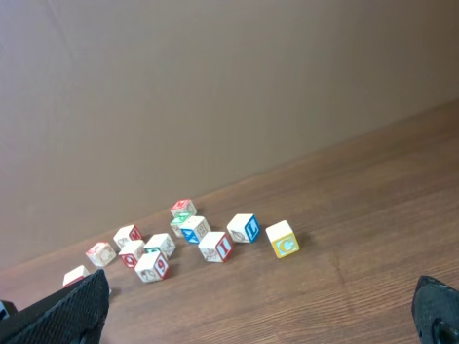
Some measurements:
Any idea how wide the yellow-lettered cube at pixel column 282, row 238 is in millimetres?
28 millimeters
Is it the red-lettered cube at pixel column 131, row 253 or the yellow-lettered cube at pixel column 282, row 238 that's farther from the camera?
the red-lettered cube
